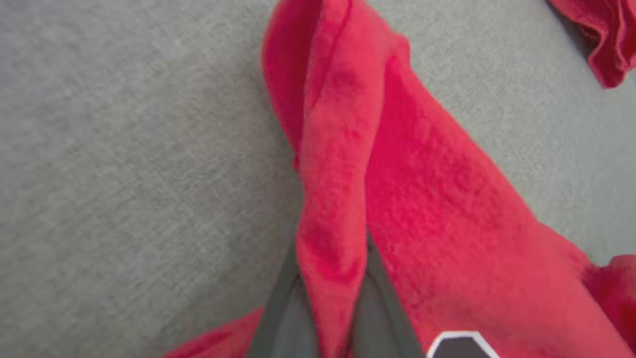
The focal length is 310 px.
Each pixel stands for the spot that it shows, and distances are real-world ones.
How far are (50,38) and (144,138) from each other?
1.66 inches

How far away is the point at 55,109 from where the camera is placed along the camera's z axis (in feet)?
0.302

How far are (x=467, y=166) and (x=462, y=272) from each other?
3.7 cm

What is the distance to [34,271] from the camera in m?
0.083

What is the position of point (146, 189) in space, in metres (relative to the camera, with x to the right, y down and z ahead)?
(-0.050, 0.003, 0.096)

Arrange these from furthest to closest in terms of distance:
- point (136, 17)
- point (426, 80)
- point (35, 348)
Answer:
point (426, 80) → point (136, 17) → point (35, 348)

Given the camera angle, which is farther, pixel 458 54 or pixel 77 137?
pixel 458 54

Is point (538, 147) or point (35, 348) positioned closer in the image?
point (35, 348)

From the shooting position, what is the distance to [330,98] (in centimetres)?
8.6

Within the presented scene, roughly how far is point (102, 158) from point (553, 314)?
0.159 m

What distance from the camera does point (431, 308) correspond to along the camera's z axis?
0.112 meters

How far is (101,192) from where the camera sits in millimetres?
92

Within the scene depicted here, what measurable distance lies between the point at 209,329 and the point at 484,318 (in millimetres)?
94

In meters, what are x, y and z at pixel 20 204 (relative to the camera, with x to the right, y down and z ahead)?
(-0.078, 0.007, 0.085)

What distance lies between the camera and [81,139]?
0.305 ft

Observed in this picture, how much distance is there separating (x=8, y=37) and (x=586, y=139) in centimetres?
31.4

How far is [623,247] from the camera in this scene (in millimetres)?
220

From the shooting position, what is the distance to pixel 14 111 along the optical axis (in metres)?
0.089

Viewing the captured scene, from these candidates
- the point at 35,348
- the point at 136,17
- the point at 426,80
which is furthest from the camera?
the point at 426,80

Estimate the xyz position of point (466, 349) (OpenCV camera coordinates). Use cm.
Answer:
(5.7, 6.5, 12.0)

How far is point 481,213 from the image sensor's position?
4.16 inches

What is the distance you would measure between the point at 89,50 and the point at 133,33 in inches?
0.56

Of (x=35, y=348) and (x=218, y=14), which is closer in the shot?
(x=35, y=348)
